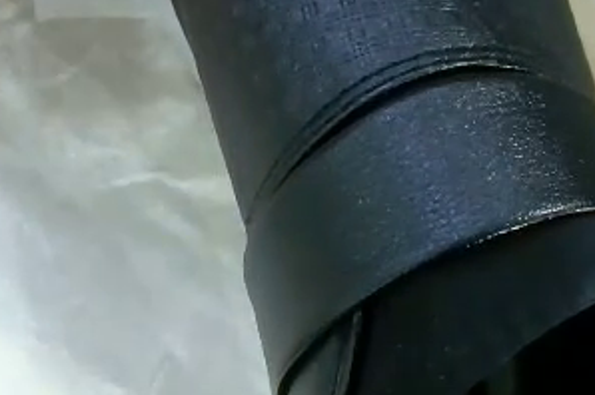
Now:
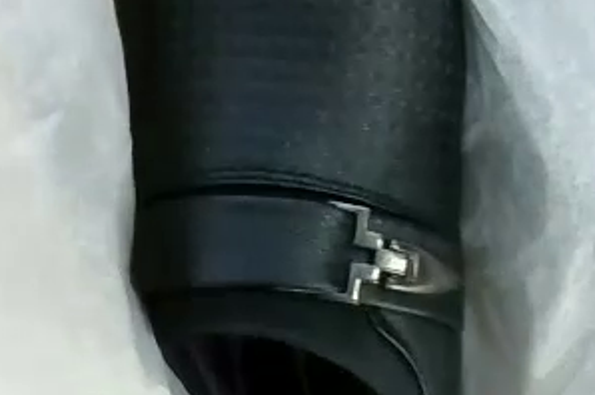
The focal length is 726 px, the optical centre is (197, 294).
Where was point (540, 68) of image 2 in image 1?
hidden
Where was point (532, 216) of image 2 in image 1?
hidden
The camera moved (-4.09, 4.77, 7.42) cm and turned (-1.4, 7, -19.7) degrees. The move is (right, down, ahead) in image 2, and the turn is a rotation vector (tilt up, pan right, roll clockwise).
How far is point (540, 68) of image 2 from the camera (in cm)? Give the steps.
In image 1: hidden, so can't triangulate
Depth ≈ 16.8 cm
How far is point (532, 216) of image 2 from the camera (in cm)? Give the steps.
In image 1: hidden, so can't triangulate
Depth ≈ 19.0 cm
